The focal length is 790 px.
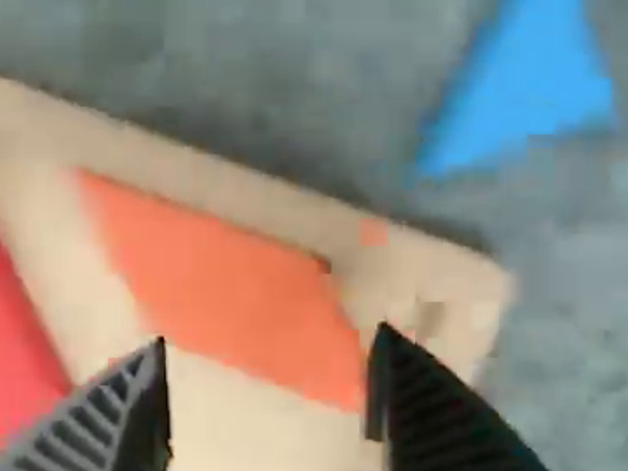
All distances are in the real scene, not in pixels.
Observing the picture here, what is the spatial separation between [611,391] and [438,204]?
0.156 ft

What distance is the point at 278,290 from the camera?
14.3 centimetres

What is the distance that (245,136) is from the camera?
146 mm

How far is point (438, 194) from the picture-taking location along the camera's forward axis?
0.148 m

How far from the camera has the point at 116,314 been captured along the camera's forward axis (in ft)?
0.491

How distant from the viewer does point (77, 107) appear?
0.458 feet

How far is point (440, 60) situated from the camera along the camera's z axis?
144 mm

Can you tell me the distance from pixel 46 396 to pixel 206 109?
0.062 m

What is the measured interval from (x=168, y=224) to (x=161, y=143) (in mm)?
15

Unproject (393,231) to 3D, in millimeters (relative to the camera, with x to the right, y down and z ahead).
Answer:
(14, -1, 140)

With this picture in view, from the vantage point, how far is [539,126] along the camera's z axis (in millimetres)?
137

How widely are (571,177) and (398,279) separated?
0.037 metres

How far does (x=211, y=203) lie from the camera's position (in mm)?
140

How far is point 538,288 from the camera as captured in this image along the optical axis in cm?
15.0

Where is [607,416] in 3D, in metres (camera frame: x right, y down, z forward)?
(0.055, 0.034, 0.153)

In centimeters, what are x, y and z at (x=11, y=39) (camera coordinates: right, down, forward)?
(-5.7, -3.7, 14.5)

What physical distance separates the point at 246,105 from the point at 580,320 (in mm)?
73
